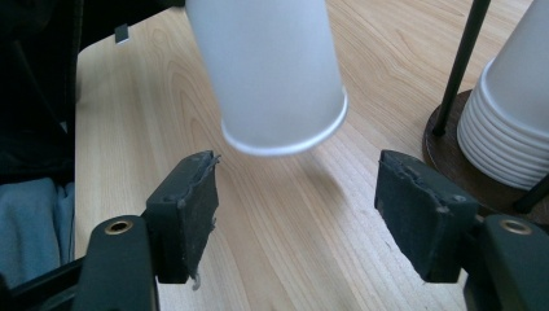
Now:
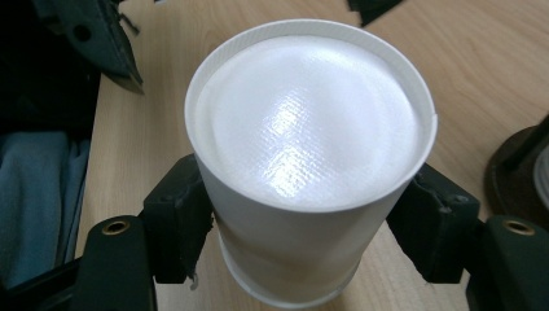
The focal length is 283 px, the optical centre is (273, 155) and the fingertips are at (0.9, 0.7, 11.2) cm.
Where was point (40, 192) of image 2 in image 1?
[36, 233]
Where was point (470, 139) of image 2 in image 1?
[408, 116]
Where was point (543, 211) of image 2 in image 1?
[469, 166]
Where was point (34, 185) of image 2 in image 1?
[29, 228]
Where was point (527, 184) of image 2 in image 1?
[453, 145]
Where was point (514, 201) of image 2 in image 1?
[445, 161]
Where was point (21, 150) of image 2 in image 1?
[12, 200]
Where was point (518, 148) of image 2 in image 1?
[440, 108]
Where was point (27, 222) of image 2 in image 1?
[28, 262]
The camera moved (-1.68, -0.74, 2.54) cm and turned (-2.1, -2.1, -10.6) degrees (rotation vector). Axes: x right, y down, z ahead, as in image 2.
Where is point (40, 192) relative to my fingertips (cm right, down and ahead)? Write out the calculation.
Match in image 1: (36, 233)
Lens distortion: small
With the camera's turn undone = (36, 233) rotated by (2.1, 2.1, 10.6) degrees = (46, 178)
Shift in y = 178 − 192 = -14 px
Pixels from centre = 178 − 155 = 23 px
Depth = (focal length × move down − pixels from centre × move ahead) ÷ shift = (283 × (-0.74) − 23 × 2.54) ÷ (-14) = (-209.42 − 58.42) ÷ (-14) = -267.84 ÷ (-14) = 19.1 cm
Right of the camera ≈ -15.9 cm
Down from the camera ≈ 2.6 cm
Offset = (right, down, depth) − fingertips = (-15.9, 2.6, 19.1) − (0.9, 0.7, 11.2) = (-16.8, 1.9, 7.9) cm
Is that point where the fingertips would close? no
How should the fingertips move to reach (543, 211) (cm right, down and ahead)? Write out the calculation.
Match in image 1: (469, 166)
Lens distortion: small
With the camera's turn undone = (469, 166) rotated by (2.1, 2.1, 10.6) degrees = (479, 193)
Shift in x = 479 − 543 = -64 px
Pixels from centre = 479 − 273 = 206 px
Depth = (focal length × move right − pixels from centre × move ahead) ÷ shift = (283 × (-1.68) − 206 × 2.54) ÷ (-64) = (-475.44 − 523.24) ÷ (-64) = -998.68 ÷ (-64) = 15.6 cm
Right of the camera ≈ 15.0 cm
Down from the camera ≈ 3.2 cm
Offset = (right, down, depth) − fingertips = (15.0, 3.2, 15.6) − (0.9, 0.7, 11.2) = (14.1, 2.5, 4.4) cm
Is that point where the fingertips would close? no
